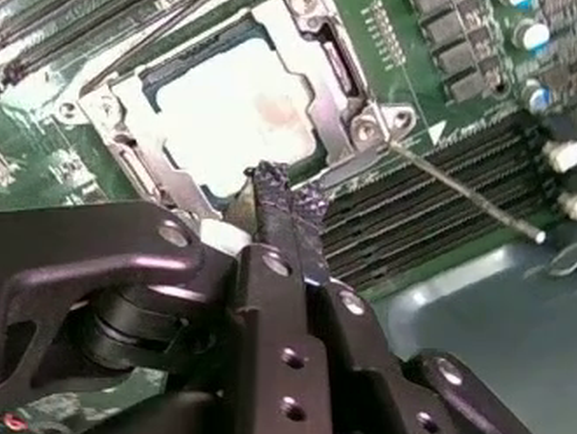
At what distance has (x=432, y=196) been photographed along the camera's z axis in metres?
0.248

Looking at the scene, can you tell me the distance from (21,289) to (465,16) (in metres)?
0.177

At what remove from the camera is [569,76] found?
0.770 feet

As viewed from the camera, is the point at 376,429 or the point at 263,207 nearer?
the point at 376,429

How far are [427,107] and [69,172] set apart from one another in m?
0.121

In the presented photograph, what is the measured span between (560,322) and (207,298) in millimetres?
154

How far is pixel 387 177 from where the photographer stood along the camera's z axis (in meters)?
0.244

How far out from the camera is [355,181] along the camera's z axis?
24.4 cm

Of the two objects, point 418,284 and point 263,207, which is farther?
point 418,284

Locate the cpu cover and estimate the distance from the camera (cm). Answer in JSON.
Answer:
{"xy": [336, 55], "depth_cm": 22.0}

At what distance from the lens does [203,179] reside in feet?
0.754

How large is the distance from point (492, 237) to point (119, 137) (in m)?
0.137

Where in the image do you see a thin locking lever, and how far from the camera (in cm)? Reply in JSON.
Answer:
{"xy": [465, 188], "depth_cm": 24.7}

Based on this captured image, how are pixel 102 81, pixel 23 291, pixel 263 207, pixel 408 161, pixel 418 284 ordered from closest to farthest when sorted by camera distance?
pixel 23 291 → pixel 263 207 → pixel 102 81 → pixel 408 161 → pixel 418 284

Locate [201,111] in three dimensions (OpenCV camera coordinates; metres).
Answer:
(-0.027, -0.033, 0.219)

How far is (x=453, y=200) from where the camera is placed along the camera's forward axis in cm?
24.9

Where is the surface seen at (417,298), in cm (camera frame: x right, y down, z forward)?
(4.7, 3.1, 26.3)

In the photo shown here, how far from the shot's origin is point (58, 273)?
88 millimetres

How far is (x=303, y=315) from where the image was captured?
0.107m
